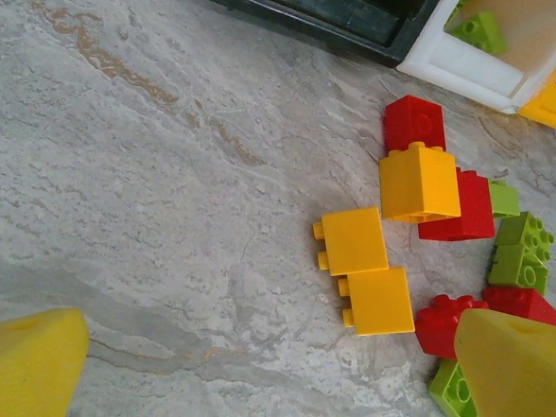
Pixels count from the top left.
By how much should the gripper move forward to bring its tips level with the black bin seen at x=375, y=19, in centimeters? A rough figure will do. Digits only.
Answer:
15
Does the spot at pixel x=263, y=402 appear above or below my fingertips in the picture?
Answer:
below
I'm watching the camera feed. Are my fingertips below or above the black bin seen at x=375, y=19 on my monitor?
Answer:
below
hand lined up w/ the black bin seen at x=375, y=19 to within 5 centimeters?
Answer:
no
